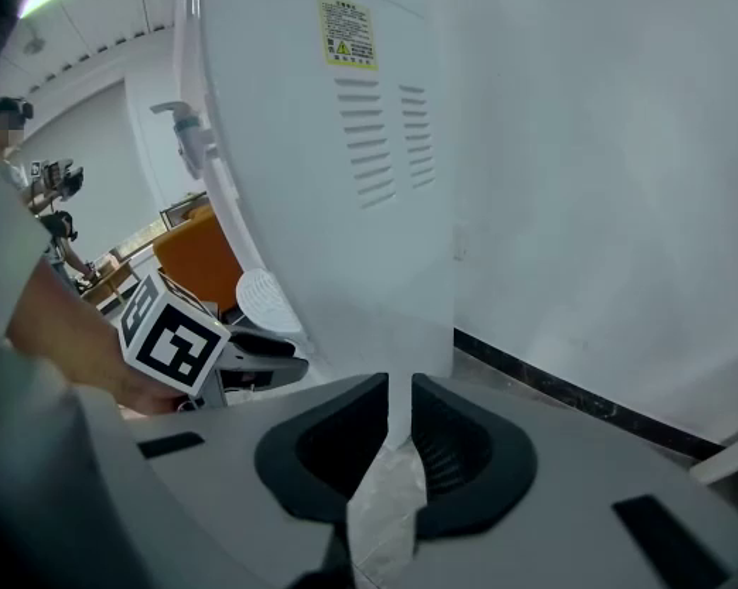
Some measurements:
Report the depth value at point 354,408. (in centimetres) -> 8.4
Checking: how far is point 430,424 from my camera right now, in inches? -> 3.5
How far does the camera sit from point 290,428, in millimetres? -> 67
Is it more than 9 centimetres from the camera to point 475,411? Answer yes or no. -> No
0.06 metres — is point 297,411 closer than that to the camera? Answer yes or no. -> No
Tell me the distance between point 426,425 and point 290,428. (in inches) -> 2.4
